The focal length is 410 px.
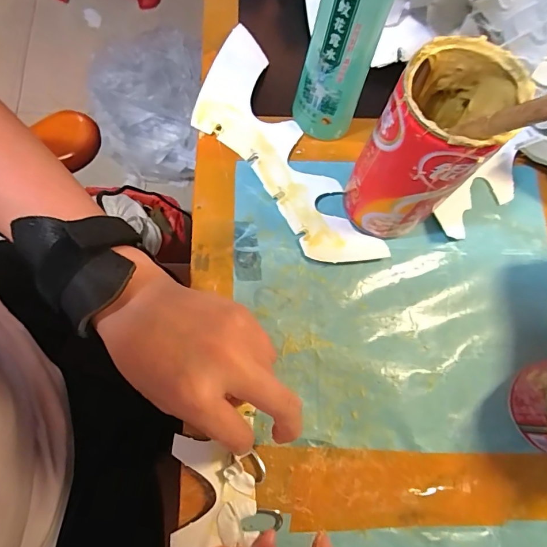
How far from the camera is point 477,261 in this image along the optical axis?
32.2 centimetres

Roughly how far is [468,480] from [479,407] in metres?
0.049

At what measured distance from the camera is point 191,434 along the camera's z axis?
0.863 feet

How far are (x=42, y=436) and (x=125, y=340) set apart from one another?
18.0 cm

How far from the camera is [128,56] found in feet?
3.373

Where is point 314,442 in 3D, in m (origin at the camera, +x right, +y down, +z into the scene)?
(0.028, 0.117, 0.273)

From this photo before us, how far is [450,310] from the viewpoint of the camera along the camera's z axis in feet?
1.010

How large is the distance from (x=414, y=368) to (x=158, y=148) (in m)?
0.962

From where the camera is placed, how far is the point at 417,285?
314mm

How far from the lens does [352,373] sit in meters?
0.287

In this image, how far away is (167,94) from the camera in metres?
1.052

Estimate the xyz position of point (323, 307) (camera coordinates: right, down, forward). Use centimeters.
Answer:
(3.7, 2.6, 30.5)

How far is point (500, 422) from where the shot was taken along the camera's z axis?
0.946 ft

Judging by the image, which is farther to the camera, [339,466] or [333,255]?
[333,255]

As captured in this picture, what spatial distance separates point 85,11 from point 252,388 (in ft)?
4.820

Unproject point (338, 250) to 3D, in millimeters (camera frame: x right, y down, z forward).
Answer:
(48, -16, 308)

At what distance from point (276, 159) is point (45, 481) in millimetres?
325

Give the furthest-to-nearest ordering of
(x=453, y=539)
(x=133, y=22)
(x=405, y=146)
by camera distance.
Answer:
(x=133, y=22)
(x=453, y=539)
(x=405, y=146)

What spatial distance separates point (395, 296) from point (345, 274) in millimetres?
40

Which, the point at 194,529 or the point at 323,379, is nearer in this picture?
the point at 194,529

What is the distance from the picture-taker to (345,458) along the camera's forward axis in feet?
0.889

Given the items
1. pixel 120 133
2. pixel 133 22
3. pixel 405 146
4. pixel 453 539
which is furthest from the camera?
pixel 133 22
